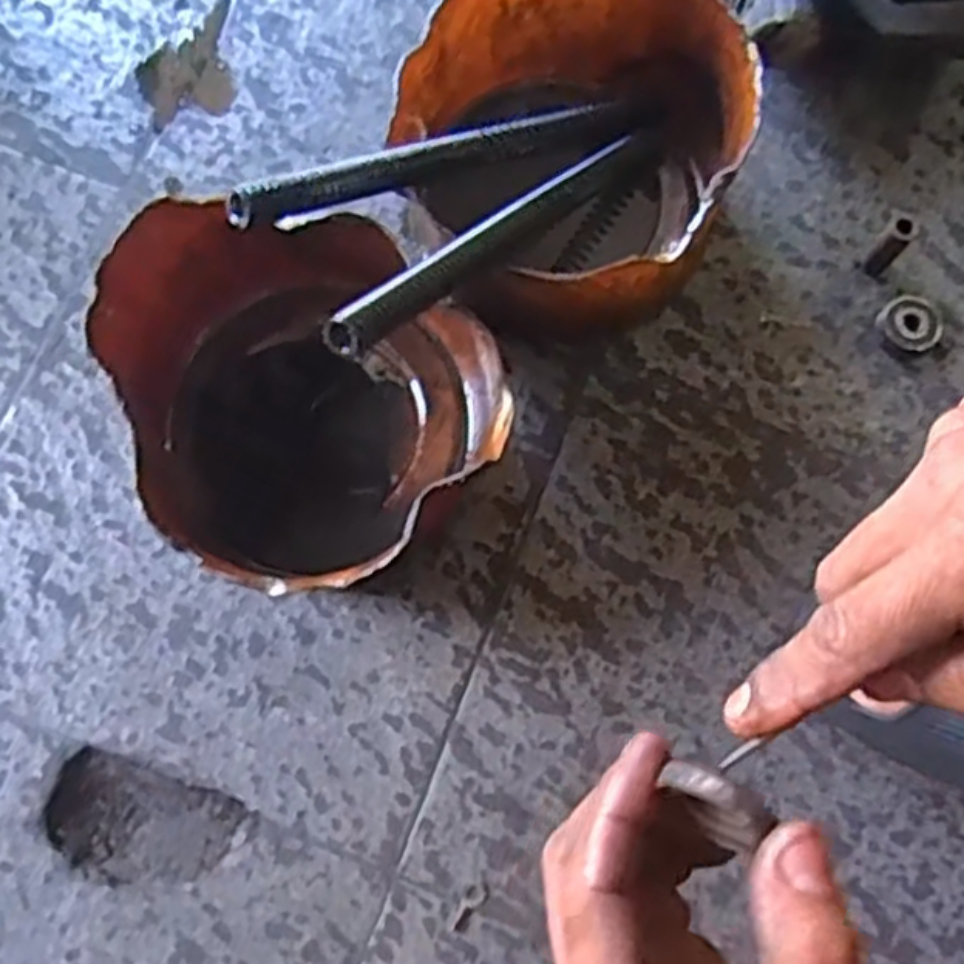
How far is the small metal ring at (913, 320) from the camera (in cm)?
59.7
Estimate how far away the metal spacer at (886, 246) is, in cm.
58.6
